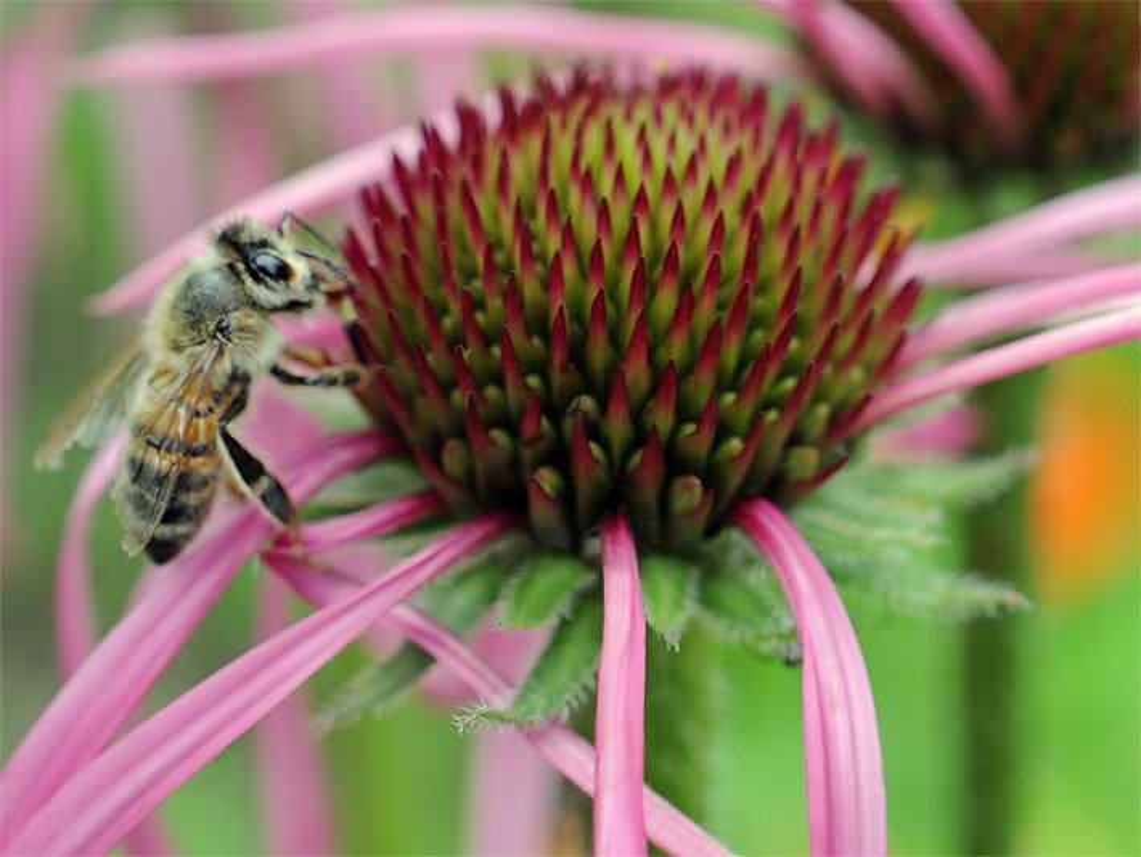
The spiky cone at pixel (x=625, y=303) — depth? In cm, please.
About 13.0 cm

The honey bee at pixel (x=203, y=383) — depth? In cm, please.
About 13.0 cm

The surface at (x=147, y=184) — depth? In cm, please.
About 20.0 cm

The surface at (x=447, y=388) — depth? In cm, please.
About 13.1 cm

The drooping pink petal at pixel (x=224, y=708) — depth? In cm, please.
About 11.6 cm

The pink ray petal at pixel (x=272, y=206) — depth? In cm, please.
About 15.0 cm

